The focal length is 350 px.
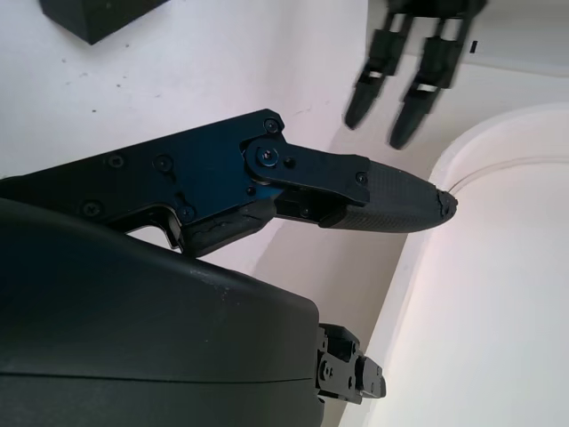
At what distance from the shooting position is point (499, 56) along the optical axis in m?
1.069

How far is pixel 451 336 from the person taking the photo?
2.287 feet

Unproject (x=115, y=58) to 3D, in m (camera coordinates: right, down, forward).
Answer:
(-0.154, -0.136, 0.301)

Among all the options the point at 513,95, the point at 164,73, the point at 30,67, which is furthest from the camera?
the point at 513,95

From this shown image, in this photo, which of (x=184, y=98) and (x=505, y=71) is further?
(x=505, y=71)

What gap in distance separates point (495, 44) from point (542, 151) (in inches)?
16.87

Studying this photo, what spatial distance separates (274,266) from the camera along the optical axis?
81.6 centimetres

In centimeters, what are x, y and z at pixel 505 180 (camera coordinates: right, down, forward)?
(53.9, -8.6, 87.5)

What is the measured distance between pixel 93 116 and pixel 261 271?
0.567 metres

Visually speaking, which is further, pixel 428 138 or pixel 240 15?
pixel 428 138

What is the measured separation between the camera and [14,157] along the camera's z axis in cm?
26.0

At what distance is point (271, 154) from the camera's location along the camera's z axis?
0.086 m

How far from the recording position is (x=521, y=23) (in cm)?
103.7

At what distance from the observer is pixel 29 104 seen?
0.256 metres

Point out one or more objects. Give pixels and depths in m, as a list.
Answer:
- box (92, 15): 0.253 m

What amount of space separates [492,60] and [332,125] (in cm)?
60.2

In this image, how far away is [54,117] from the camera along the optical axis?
27.5 centimetres

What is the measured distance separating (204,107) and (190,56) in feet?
0.206
